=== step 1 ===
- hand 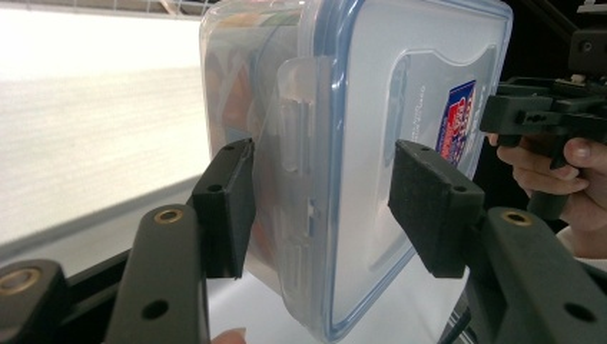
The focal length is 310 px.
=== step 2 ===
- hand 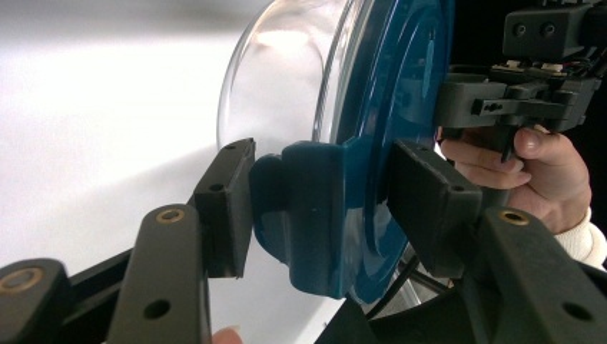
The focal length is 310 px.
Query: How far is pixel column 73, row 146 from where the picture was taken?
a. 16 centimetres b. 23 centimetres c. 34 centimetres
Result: a.
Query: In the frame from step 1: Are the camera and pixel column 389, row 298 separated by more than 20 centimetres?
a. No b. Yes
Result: b.
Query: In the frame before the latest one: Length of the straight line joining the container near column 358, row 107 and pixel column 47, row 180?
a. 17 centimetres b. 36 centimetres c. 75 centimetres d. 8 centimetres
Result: b.
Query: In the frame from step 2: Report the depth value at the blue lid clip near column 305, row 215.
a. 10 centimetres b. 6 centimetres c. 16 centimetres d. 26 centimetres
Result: a.
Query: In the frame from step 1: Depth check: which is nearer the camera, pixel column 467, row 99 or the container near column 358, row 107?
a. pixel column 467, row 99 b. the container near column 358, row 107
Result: b.
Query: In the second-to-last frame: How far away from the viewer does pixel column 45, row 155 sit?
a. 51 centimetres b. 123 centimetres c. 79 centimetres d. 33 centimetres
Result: d.
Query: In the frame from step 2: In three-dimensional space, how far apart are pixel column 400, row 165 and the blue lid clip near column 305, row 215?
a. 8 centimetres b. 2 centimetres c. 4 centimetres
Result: c.
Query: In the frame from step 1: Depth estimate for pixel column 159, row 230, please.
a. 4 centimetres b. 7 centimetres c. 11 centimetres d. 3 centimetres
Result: b.
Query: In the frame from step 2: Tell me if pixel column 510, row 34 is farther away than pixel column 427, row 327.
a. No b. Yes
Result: a.
